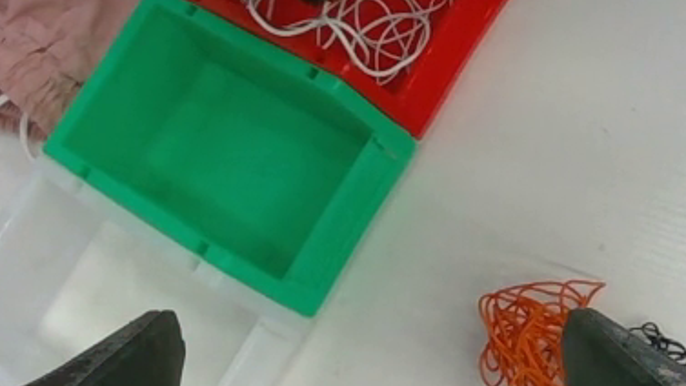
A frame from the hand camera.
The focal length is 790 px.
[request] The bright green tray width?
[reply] 119 mm
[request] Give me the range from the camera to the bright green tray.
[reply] 523 mm
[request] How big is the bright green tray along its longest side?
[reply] 184 mm
